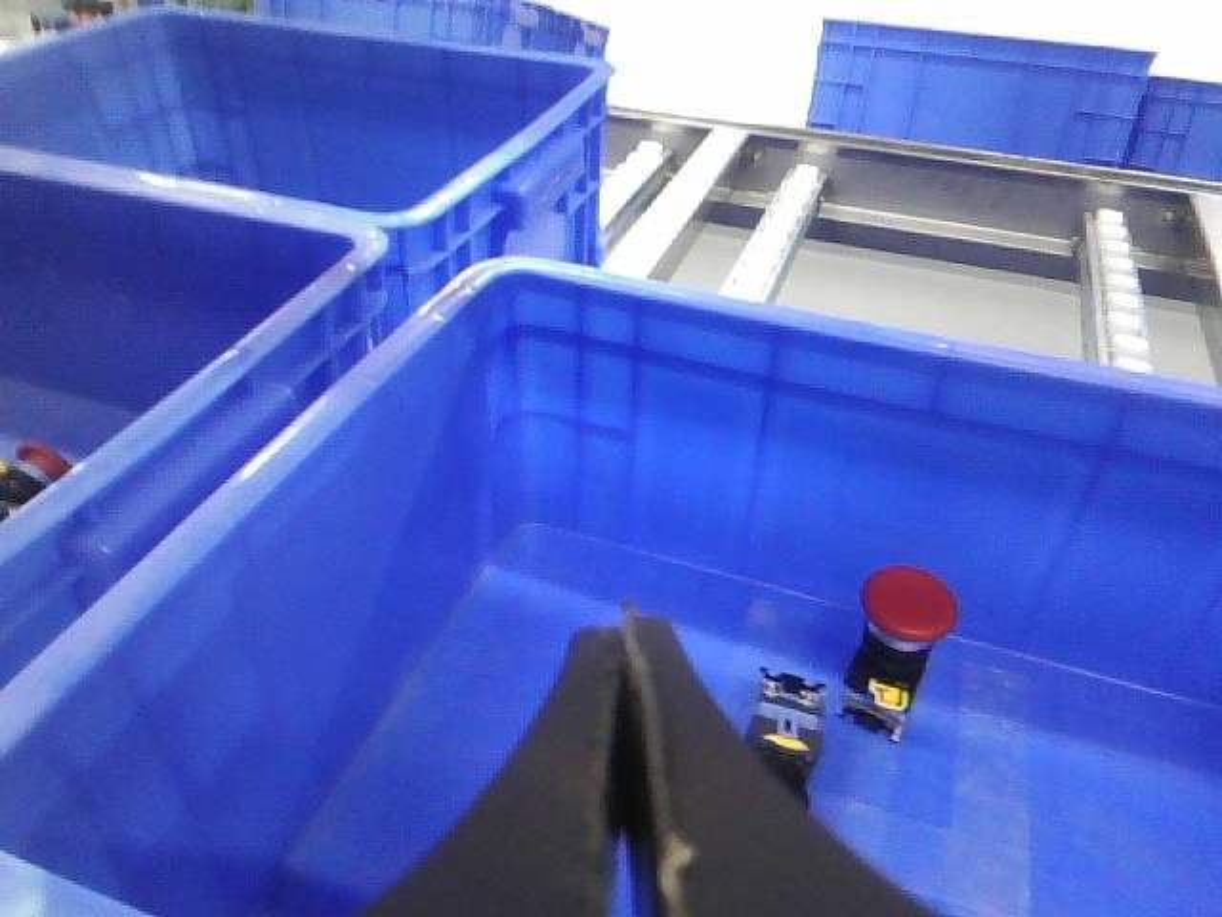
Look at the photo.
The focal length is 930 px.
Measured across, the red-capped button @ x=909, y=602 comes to 3.6 centimetres.
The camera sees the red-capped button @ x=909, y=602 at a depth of 37.4 centimetres.
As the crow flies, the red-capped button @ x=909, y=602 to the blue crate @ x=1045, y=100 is 87.4 centimetres.
